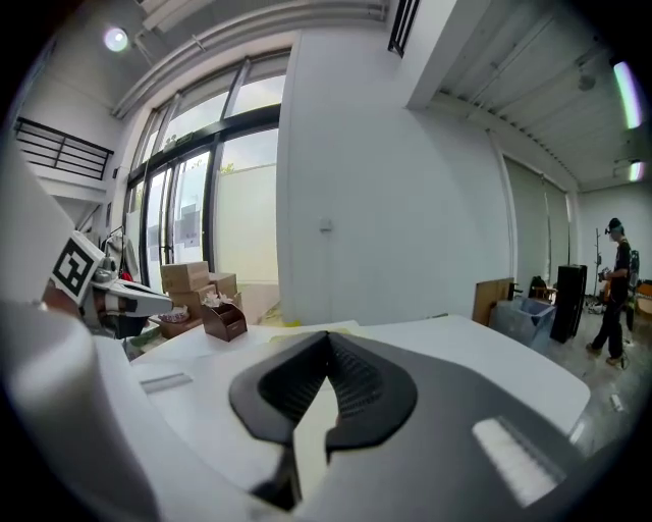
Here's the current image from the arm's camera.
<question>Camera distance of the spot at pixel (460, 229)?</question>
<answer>Approximately 41.0 inches.</answer>
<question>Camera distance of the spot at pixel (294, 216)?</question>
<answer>Approximately 43.3 inches.</answer>
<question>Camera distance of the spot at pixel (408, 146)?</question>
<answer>Approximately 40.4 inches.</answer>
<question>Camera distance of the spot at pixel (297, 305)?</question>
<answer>Approximately 44.6 inches.</answer>
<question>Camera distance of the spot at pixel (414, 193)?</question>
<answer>Approximately 41.2 inches.</answer>
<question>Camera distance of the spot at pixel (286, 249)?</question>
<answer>Approximately 43.5 inches.</answer>
